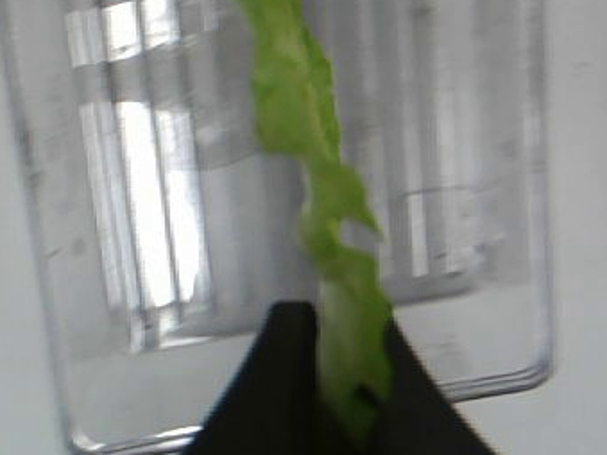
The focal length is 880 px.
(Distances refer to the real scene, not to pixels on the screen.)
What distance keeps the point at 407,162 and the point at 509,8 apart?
56 millimetres

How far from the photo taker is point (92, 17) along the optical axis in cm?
25.4

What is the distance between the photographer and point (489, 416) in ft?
0.998

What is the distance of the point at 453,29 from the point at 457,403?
125mm

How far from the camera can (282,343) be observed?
0.345 feet

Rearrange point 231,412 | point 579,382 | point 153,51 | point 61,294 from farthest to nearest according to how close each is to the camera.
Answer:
point 579,382
point 61,294
point 153,51
point 231,412

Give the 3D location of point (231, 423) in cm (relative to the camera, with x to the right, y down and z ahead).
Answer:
(-0.7, 1.9, 8.9)

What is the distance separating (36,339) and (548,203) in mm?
167

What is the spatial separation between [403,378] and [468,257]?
194 mm

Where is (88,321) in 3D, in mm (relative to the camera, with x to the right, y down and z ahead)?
(-67, 29, 283)

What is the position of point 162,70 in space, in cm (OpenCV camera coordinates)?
(-4.2, -4.6, 26.0)

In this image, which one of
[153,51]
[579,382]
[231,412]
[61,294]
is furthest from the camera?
[579,382]

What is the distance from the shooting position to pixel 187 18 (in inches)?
10.07

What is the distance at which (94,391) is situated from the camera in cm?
29.0

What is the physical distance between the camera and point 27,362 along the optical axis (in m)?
0.286

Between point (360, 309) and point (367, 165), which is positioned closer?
point (360, 309)

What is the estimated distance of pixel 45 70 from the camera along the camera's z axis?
258mm

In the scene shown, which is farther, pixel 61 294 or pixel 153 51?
pixel 61 294

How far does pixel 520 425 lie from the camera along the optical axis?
1.004 feet

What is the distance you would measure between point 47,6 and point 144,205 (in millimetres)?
65

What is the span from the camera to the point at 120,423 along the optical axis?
29.5cm

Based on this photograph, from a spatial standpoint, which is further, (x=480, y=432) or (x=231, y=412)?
(x=480, y=432)

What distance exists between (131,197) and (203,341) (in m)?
0.052
